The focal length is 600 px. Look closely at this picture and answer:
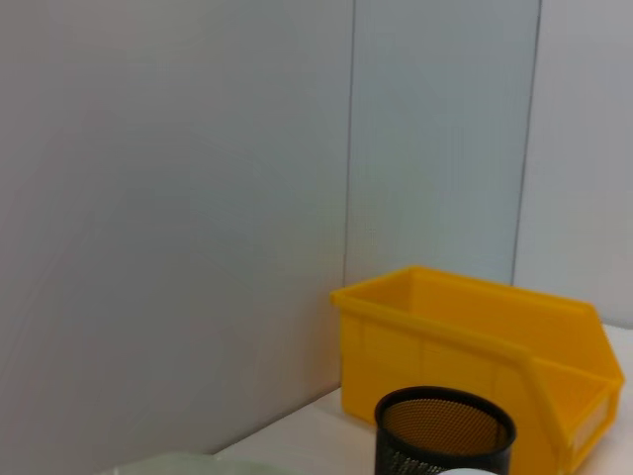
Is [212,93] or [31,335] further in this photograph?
[212,93]

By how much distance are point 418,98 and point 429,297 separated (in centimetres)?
21.8

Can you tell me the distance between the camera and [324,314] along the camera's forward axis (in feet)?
1.974

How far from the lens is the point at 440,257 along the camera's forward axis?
29.87 inches

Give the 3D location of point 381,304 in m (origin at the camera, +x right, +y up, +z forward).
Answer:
(0.071, -0.065, 0.605)

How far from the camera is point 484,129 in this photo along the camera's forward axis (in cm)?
78.8

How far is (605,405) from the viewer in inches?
19.70

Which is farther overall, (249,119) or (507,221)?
(507,221)

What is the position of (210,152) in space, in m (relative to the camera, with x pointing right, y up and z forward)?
(-0.077, 0.067, 0.463)

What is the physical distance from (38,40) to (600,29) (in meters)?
0.708

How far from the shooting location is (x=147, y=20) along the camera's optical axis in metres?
0.407

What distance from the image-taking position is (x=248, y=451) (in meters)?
0.517

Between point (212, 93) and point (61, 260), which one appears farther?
point (212, 93)

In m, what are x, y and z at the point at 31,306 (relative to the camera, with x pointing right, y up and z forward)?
(-0.174, -0.042, 0.380)

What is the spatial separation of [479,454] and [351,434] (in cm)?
23.1

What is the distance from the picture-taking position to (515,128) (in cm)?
86.0

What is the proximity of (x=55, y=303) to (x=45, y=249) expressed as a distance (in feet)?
0.119

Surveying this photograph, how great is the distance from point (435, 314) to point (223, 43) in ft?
1.141

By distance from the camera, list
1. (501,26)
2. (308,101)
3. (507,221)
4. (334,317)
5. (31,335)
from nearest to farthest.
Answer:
1. (31,335)
2. (308,101)
3. (334,317)
4. (501,26)
5. (507,221)

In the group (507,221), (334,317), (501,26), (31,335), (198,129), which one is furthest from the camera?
(507,221)

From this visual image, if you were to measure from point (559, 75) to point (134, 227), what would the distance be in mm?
657

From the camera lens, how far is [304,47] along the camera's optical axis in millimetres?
520

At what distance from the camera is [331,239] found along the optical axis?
0.592m
